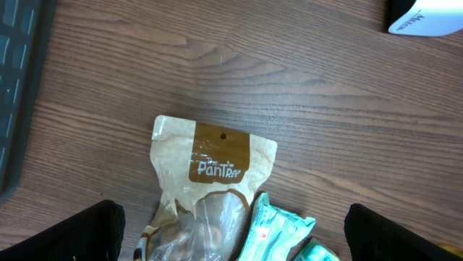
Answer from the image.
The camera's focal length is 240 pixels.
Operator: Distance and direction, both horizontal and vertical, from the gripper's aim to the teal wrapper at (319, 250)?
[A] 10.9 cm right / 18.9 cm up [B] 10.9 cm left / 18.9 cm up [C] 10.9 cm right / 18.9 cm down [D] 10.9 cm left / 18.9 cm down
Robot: C
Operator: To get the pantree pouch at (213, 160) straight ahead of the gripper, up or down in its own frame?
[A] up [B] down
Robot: B
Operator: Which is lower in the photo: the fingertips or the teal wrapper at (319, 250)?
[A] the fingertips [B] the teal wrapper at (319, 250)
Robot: B
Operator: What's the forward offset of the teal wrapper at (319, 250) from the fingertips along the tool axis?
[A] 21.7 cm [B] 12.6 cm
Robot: B
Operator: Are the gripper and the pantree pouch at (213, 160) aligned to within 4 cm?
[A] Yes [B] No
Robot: B
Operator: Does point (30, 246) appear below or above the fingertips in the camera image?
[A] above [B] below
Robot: B
